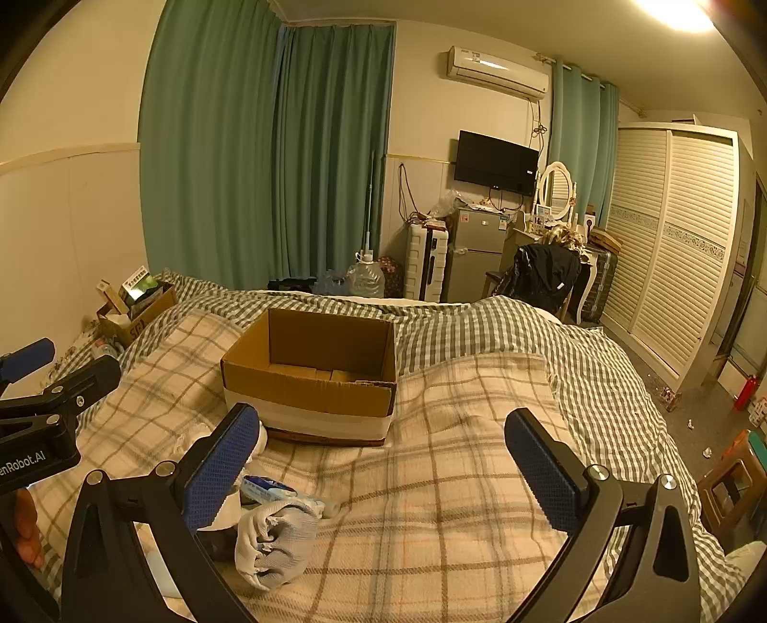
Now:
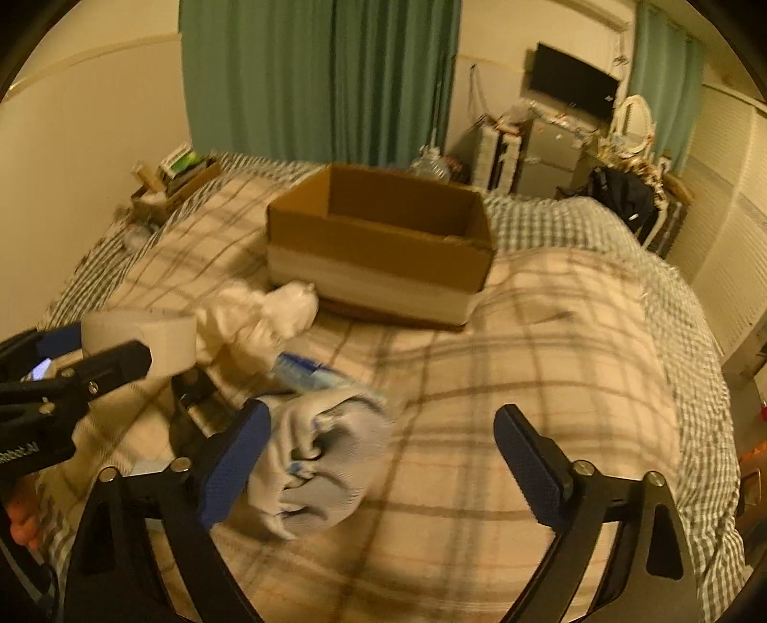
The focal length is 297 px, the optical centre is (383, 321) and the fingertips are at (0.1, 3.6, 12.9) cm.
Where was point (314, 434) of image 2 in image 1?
[268, 527]
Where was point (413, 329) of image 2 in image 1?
[343, 447]
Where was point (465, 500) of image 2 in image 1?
[379, 564]
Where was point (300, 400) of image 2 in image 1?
[258, 508]
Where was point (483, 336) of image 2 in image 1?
[395, 448]
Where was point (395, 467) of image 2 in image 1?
[332, 547]
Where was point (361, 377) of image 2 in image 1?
[306, 489]
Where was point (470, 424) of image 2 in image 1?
[382, 515]
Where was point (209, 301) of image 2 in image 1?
[184, 434]
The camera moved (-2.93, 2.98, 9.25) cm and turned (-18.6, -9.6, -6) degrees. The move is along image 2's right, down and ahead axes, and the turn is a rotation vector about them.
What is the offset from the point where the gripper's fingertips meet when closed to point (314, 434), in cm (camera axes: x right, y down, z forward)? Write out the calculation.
Same point in image 1: (268, 527)
Lens distortion: too large to triangulate
Estimated depth ≈ 10.9 cm
Right of the camera ≈ -2.7 cm
Down from the camera ≈ 4.5 cm
From the fingertips = (right, down, depth) - fingertips = (-2.7, 4.5, 10.9) - (0.1, 3.6, 12.9) = (-2.8, 0.9, -2.0) cm
Between the fingers? maybe
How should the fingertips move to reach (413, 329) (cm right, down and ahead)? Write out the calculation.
Same point in image 1: (343, 447)
Lens distortion: too large to triangulate
Estimated depth ≈ 30.6 cm
Right of the camera = (x - centre x) * depth / focal length = (413 - 383) * 30.6 / 297 = 3.1 cm
Down from the camera = (y - centre y) * depth / focal length = (329 - 321) * 30.6 / 297 = 0.8 cm
From the fingertips = (right, down, depth) - fingertips = (3.1, 0.8, 30.6) - (0.1, 3.6, 12.9) = (3.0, -2.8, 17.7) cm
Between the fingers? no
